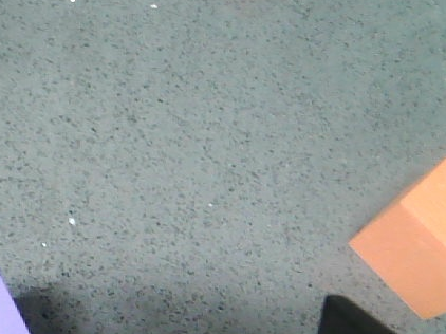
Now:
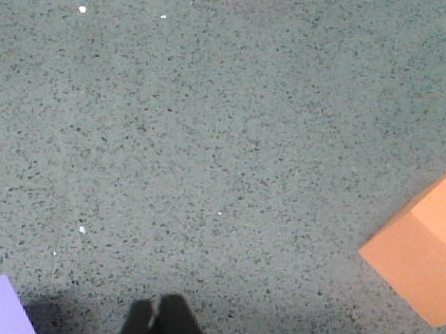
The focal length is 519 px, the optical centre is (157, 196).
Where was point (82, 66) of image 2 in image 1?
[72, 55]
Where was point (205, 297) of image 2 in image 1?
[196, 289]
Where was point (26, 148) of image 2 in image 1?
[16, 139]
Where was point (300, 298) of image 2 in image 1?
[291, 290]
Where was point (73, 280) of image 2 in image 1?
[63, 272]
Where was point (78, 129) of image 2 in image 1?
[68, 119]
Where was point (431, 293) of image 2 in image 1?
[420, 284]
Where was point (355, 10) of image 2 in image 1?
[346, 1]
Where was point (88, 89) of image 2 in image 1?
[77, 79]
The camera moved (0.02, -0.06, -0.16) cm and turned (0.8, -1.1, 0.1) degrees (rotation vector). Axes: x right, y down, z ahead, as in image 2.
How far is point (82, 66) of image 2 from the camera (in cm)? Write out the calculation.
In image 1: (72, 55)
Lens distortion: small
Without the rotation = (72, 55) rotated by (-0.8, 1.1, -0.1) degrees = (82, 63)
Disparity in y = 63 − 66 = -3 px, too small to triangulate
Depth ≈ 35.2 cm
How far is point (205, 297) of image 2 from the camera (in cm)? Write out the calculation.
In image 1: (196, 289)
Lens distortion: small
Without the rotation = (196, 289) rotated by (-0.8, 1.1, -0.1) degrees = (206, 297)
Disparity in x = 206 − 205 = 1 px, too small to triangulate
Depth ≈ 29.4 cm
